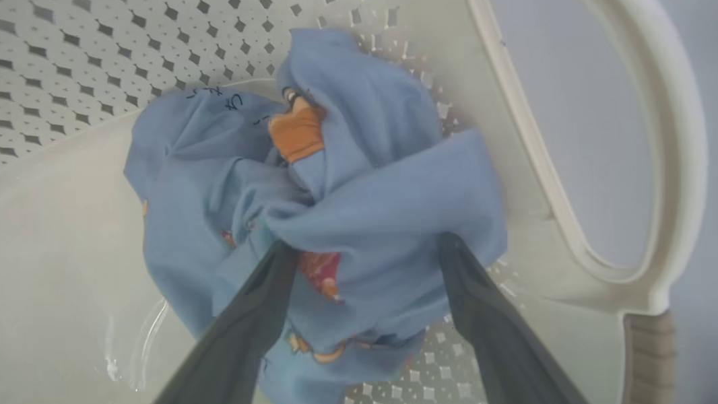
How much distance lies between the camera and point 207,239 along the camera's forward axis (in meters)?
0.114

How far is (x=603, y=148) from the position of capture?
26.6 cm

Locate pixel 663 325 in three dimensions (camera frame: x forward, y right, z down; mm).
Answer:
(82, 83, 34)

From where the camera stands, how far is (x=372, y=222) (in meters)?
0.094

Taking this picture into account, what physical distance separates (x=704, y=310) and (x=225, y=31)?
453 millimetres

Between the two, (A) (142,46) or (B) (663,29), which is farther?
(A) (142,46)

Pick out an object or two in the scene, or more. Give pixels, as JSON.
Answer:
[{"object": "clothes", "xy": [365, 172]}]

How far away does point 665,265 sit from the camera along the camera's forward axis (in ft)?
0.254

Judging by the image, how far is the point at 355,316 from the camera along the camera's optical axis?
103 millimetres

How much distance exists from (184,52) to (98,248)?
12.0 cm

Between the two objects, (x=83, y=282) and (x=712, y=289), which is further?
(x=712, y=289)

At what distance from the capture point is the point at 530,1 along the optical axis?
0.255 meters

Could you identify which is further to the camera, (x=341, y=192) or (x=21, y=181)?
(x=21, y=181)

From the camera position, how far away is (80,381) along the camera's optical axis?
0.615 ft

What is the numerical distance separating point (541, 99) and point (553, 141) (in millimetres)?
35

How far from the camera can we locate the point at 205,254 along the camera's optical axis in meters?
0.115

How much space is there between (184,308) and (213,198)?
4.2 centimetres

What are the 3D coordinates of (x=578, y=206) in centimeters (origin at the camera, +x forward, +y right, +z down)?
(25.9, 17.9, 0.4)
